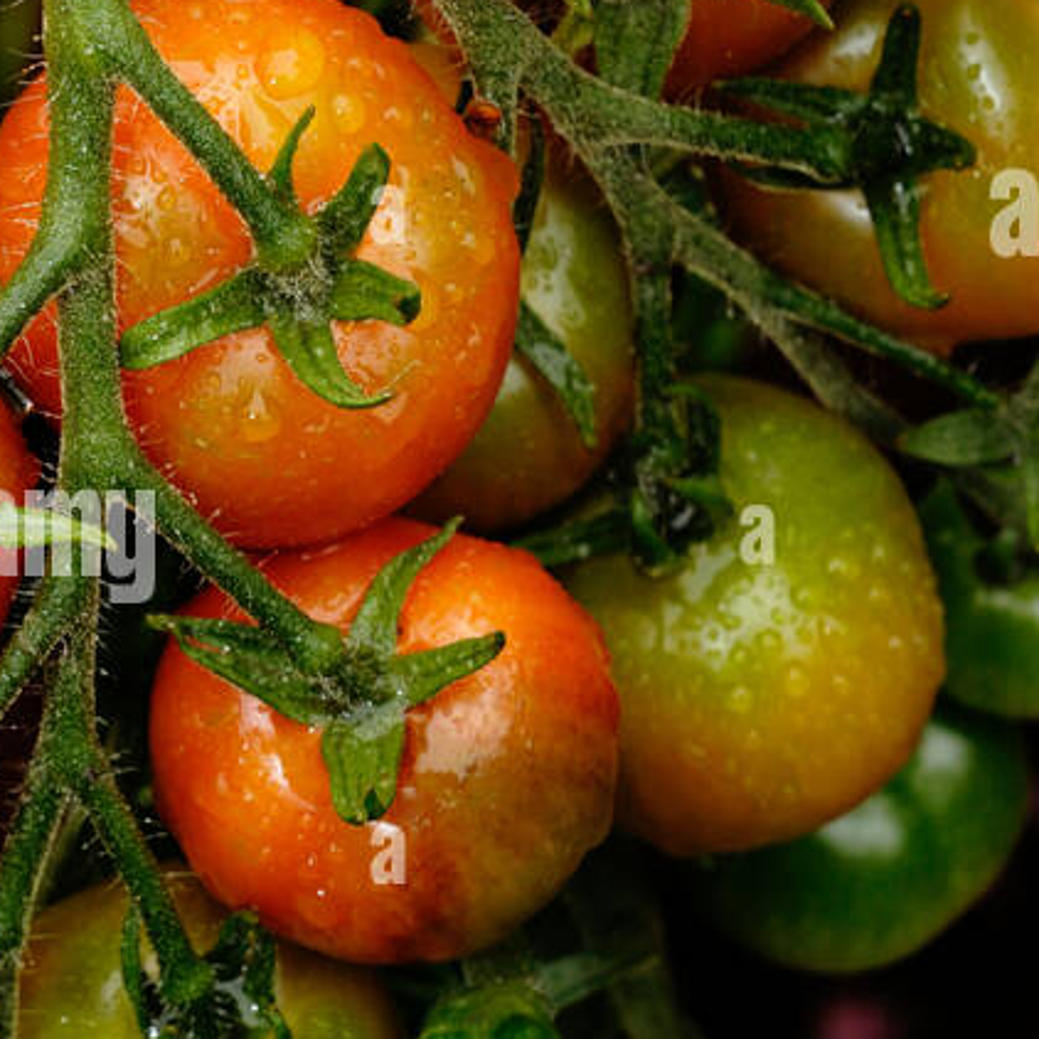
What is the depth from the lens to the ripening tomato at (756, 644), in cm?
51.7
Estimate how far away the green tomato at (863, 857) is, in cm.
54.3
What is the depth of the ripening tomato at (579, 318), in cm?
51.7
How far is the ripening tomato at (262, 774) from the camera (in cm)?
49.8
